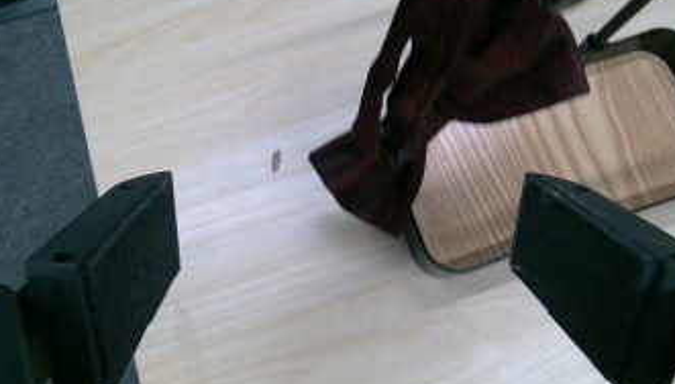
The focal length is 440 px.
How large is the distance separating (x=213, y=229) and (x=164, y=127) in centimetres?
7.7

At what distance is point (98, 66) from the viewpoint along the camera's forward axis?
11.64 inches

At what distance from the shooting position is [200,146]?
10.98 inches

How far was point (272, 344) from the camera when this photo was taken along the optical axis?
24.3 cm

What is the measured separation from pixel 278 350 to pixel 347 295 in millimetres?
49

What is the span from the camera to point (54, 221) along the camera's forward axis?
0.887m

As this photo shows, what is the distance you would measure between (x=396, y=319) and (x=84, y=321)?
20.3 centimetres

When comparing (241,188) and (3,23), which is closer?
(241,188)

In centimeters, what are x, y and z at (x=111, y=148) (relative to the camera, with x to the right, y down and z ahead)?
(-14.6, -2.8, 27.8)

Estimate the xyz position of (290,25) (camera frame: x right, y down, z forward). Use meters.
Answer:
(-0.033, -0.115, 0.307)

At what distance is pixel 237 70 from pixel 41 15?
104.0 centimetres

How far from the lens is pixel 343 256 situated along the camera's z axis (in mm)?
259

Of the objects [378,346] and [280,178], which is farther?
[280,178]

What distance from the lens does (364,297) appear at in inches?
9.93

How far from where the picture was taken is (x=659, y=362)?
7.4 centimetres

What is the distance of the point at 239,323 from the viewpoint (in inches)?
9.70

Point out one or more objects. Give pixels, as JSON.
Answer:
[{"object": "bow tie", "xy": [465, 66]}]

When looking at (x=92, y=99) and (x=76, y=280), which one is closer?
(x=76, y=280)
